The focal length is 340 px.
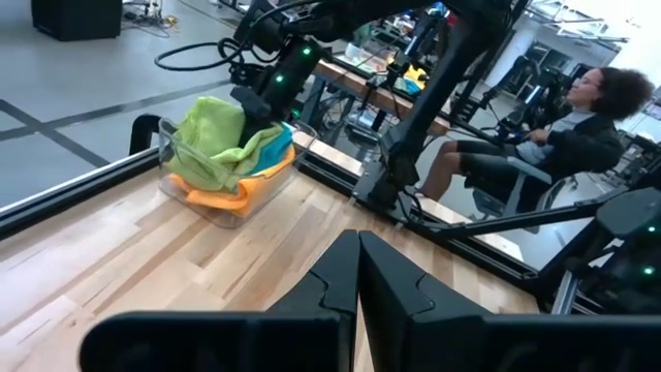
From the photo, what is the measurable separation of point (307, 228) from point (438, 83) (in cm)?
32.9

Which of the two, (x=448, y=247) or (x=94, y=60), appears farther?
(x=94, y=60)

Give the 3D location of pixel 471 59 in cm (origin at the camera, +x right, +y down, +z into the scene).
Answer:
(22.1, -20.6, 52.9)

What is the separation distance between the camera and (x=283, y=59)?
0.50 metres

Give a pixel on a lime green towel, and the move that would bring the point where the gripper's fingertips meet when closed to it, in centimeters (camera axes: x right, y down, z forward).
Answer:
(212, 140), offset (-18.9, -9.1, 38.5)

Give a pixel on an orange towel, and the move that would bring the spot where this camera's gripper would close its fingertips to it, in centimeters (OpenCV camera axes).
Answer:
[228, 191], offset (-15.3, -1.5, 35.0)

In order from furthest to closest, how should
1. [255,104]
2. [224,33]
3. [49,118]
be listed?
[224,33]
[49,118]
[255,104]

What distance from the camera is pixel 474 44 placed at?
514 millimetres

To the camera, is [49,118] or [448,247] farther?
[49,118]

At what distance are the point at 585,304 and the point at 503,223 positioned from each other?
261 millimetres

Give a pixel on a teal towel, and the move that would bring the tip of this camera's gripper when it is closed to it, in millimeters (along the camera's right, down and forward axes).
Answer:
(275, 150), offset (-100, -79, 417)

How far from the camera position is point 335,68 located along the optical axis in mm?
1662

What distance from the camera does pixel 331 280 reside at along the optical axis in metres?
0.07

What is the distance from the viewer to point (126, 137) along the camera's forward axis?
1.96 metres

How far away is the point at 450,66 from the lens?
539mm

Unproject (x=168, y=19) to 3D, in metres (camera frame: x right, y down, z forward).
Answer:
(-2.001, -2.072, 4.046)

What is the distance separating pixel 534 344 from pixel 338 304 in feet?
0.11

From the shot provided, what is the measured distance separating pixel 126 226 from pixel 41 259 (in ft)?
0.30

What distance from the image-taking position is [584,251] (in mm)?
596

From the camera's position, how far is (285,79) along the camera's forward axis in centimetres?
49.8

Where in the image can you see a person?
(559, 123)
